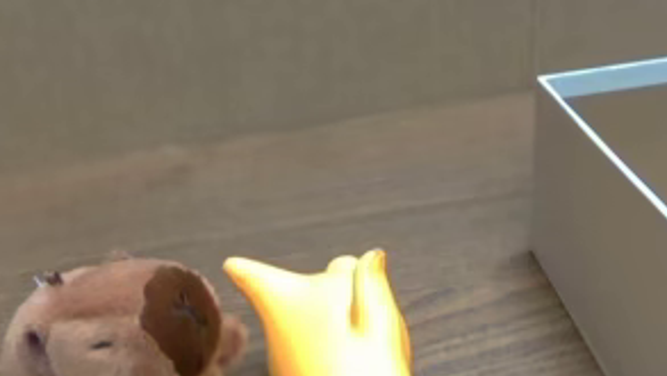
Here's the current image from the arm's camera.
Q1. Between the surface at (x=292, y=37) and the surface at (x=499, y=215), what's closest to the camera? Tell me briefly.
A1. The surface at (x=499, y=215) is nearer.

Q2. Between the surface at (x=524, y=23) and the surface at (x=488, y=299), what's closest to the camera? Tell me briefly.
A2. The surface at (x=488, y=299) is nearer.

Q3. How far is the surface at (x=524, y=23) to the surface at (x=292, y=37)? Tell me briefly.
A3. The distance is about 7 inches.

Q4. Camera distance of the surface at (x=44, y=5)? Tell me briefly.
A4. I'd say 21 inches.

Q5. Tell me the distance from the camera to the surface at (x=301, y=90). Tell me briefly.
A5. 24 inches, roughly.

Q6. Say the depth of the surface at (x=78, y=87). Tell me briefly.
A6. Roughly 23 inches from the viewpoint.

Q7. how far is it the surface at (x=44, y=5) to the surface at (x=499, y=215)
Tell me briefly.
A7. My estimate is 14 inches.

